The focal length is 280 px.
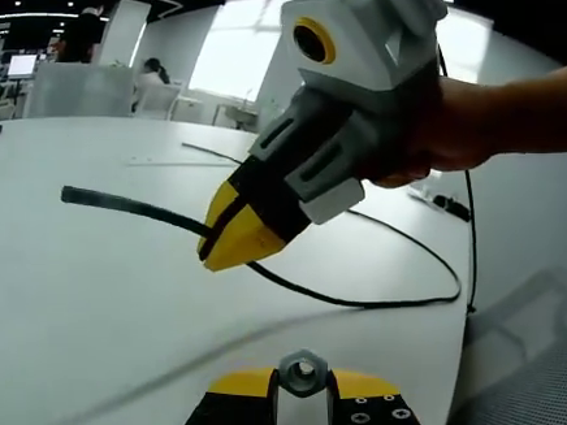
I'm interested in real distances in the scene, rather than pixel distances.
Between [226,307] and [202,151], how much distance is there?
574 millimetres

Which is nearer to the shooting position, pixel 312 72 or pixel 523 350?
pixel 312 72

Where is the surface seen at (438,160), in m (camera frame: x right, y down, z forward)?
(0.106, -0.039, 0.166)

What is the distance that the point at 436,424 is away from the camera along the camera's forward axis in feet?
0.468

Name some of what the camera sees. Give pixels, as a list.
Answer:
- small grey cable gland (303, 372)

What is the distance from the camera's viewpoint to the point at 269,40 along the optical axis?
11.281 ft

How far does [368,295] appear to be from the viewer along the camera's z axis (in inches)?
11.93

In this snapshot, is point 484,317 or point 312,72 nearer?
point 312,72

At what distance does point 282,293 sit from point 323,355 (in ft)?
0.259

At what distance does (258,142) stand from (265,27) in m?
4.310

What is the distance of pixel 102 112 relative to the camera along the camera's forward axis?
0.847 metres

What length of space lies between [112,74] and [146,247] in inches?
39.64

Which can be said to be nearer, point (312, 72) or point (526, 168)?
point (312, 72)

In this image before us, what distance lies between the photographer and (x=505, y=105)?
13.0 cm

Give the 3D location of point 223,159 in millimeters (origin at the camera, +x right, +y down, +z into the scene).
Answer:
(-156, -139, 692)

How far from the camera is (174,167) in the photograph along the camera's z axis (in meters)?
0.515

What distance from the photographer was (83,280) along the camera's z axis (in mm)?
178

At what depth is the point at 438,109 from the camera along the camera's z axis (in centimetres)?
13.7
